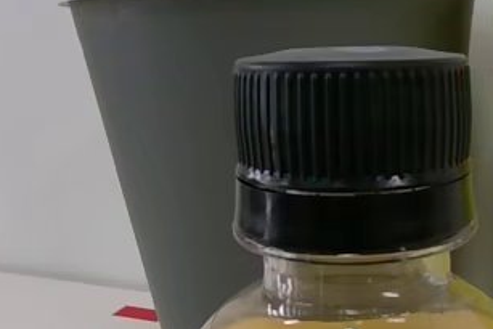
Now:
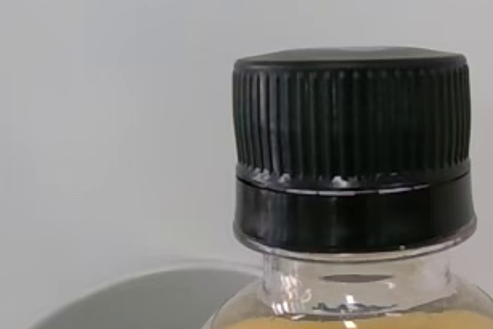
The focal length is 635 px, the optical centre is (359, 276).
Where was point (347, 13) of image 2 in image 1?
out of view
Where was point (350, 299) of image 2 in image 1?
moved
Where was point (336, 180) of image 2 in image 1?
moved
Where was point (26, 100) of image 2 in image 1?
out of view
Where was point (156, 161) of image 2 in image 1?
out of view
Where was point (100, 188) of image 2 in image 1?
out of view
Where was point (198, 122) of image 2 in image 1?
out of view
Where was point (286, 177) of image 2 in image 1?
moved
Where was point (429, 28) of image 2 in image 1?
out of view
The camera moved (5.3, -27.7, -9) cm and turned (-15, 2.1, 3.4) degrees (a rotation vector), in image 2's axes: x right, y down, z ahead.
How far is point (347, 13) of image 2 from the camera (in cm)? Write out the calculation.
Match in image 1: out of view, so can't triangulate
Depth by eye ~ 31.9 cm
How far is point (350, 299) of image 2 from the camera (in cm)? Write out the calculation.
Match in image 1: it moved, so can't triangulate
Depth by eye ~ 8.9 cm
